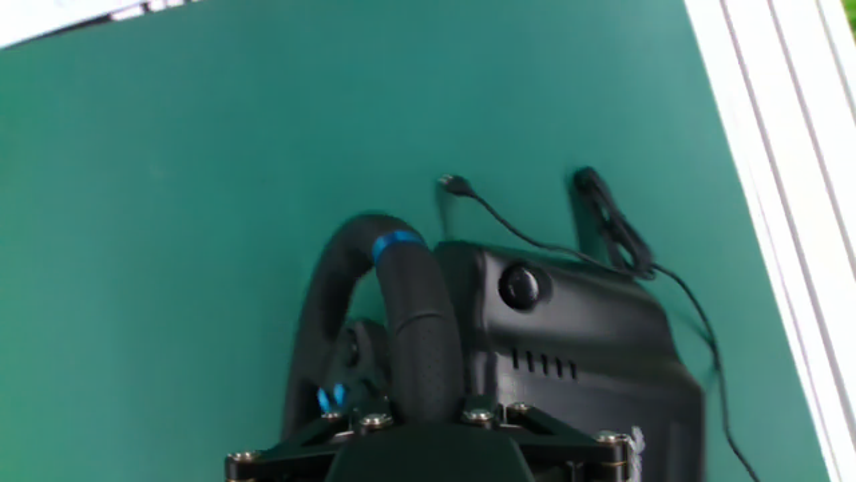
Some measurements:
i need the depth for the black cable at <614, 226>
19.6 in
